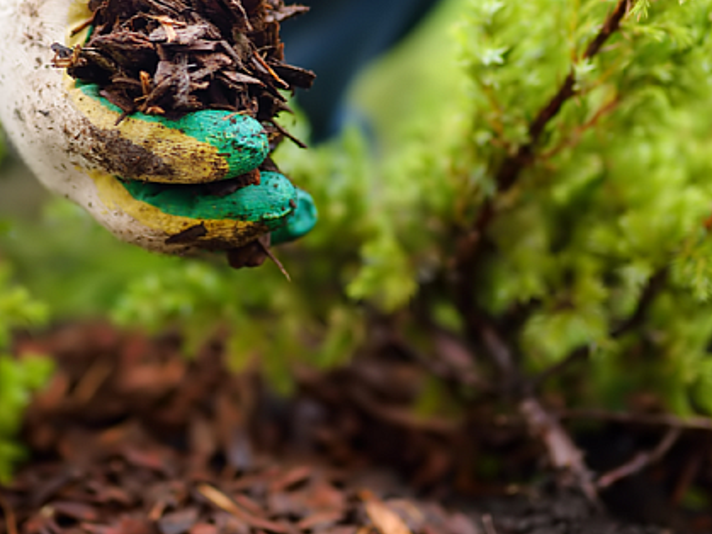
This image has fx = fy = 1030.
Operator: The work glove seen at (85,126) and the twig seen at (527,155): which one is nearer to the camera?
Robot: The work glove.
Operator: Range to the brown mulch pile seen at (191,38)?
Robot: 34.9 cm.
Operator: how far away is the twig seen at (527,155) from the work glove seen at (85,126)
Robot: 21.1 cm.
